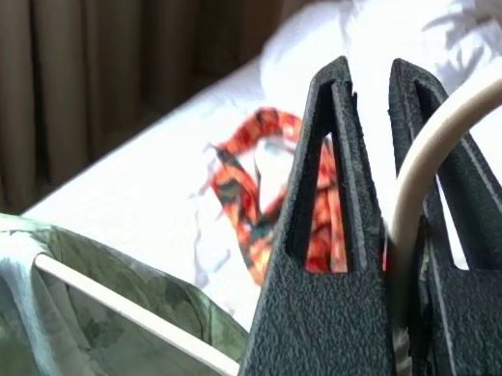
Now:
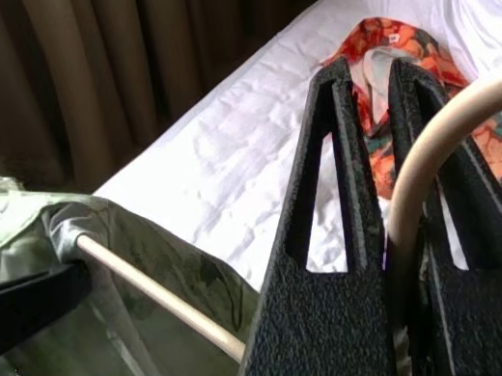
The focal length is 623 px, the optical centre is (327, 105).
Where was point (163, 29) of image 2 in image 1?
[57, 90]
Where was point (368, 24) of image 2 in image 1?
[264, 113]
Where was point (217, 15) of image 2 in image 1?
[116, 82]
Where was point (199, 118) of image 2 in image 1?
[81, 189]
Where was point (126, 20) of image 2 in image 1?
[19, 77]
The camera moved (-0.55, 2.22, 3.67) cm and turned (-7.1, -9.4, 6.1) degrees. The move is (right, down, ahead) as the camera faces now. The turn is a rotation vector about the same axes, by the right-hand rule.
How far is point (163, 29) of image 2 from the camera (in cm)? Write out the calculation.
Match in image 1: (57, 90)
Lens distortion: small
Without the rotation = (57, 90) rotated by (7.1, 9.4, -6.1) degrees = (166, 37)
Disparity in y = 37 - 29 = 8 px, too small to triangulate
Depth ~ 181.4 cm
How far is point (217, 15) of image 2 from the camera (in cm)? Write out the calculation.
Match in image 1: (116, 82)
Lens distortion: small
Without the rotation = (116, 82) rotated by (7.1, 9.4, -6.1) degrees = (218, 23)
Disparity in y = 23 - 15 = 8 px, too small to triangulate
Depth ~ 202.1 cm
